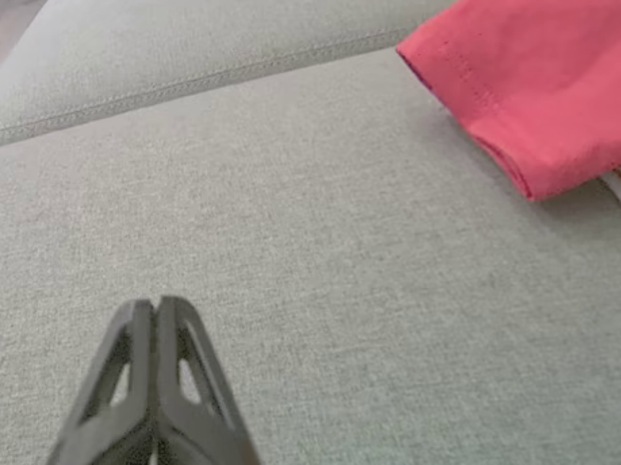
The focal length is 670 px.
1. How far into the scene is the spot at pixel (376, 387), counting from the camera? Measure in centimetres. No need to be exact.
21
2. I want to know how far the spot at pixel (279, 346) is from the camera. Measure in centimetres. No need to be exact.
23
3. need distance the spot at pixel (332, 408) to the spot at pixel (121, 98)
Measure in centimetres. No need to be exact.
49
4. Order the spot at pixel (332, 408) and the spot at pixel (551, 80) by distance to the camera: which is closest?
spot at pixel (332, 408)
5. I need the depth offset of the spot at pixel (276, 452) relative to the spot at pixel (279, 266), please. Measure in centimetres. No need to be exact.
-7
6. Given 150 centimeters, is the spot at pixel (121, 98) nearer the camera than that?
Yes.
